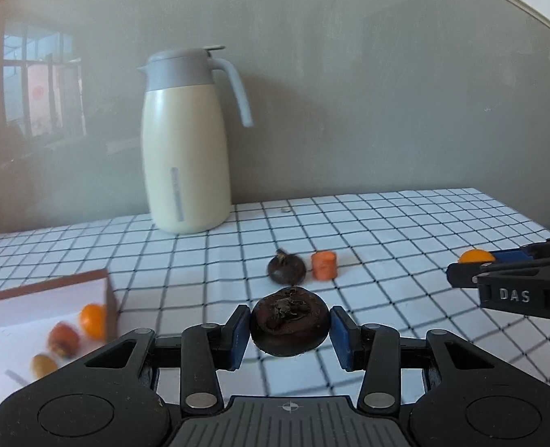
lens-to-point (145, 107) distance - 15.7 in
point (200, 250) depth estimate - 16.2 in
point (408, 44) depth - 20.0 in
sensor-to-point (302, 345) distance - 4.8 in
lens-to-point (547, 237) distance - 15.7 in
